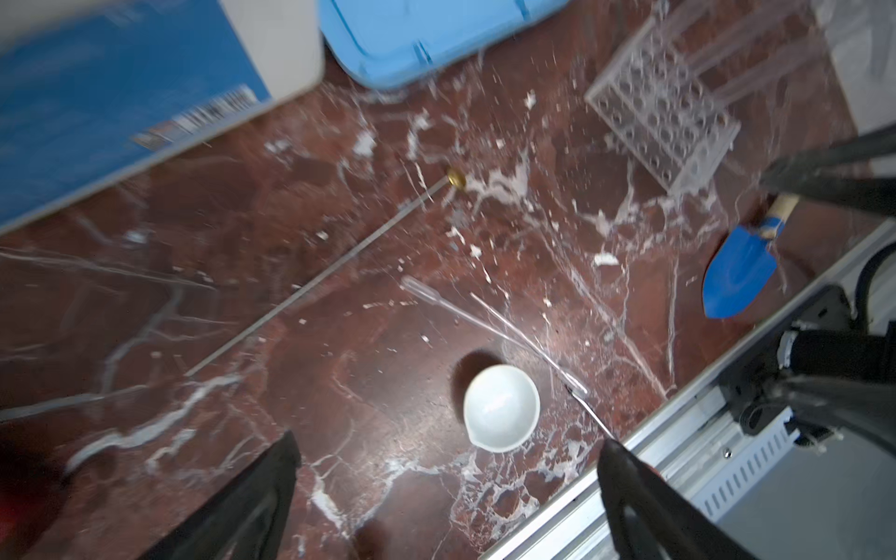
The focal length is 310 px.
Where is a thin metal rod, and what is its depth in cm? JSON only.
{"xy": [409, 208], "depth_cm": 26.5}
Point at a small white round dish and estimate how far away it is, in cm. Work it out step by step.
Position in the image: (502, 403)
Edge pixels: (463, 408), (539, 408)
Span in the image = 539 - 463 = 76 px
True span ~ 6.5 cm
Depth = focal length * true span / span in the image = 310 * 6.5 / 76 = 26.5 cm
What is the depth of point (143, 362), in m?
0.220
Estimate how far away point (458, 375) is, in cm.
27.2
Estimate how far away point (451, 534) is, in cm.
26.7
